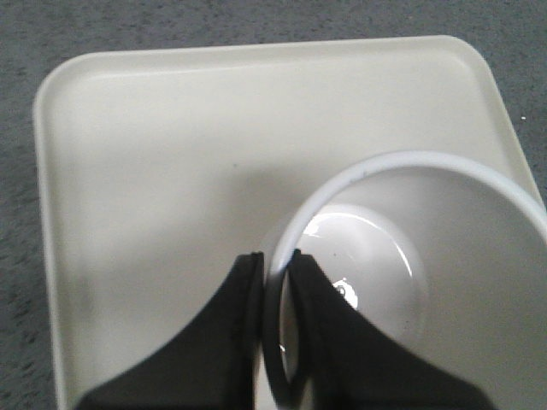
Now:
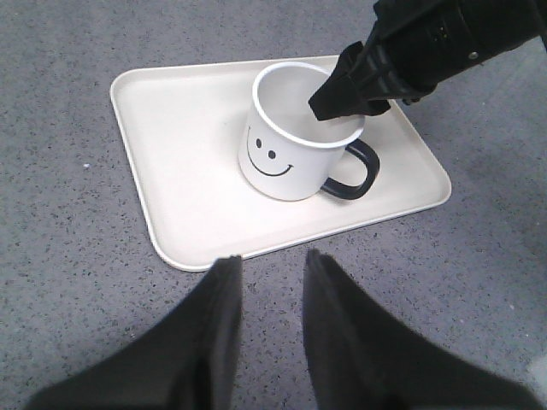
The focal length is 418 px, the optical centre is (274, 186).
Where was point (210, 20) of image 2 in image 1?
out of view
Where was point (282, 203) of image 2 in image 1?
hidden
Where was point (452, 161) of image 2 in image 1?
out of view
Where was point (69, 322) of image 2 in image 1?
out of view
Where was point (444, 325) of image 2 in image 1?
out of view
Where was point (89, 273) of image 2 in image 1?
out of view
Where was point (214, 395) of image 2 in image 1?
on the gripper
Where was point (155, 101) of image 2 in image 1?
[122, 115]
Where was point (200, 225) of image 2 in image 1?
hidden
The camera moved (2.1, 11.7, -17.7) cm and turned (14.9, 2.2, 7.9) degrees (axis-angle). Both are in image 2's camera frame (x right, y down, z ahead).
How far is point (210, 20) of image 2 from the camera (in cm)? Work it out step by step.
Match in image 1: out of view, so can't triangulate
Depth by eye ≈ 51.3 cm
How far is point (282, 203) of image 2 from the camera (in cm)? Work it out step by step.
Match in image 1: hidden, so can't triangulate
Depth by eye ≈ 37.5 cm
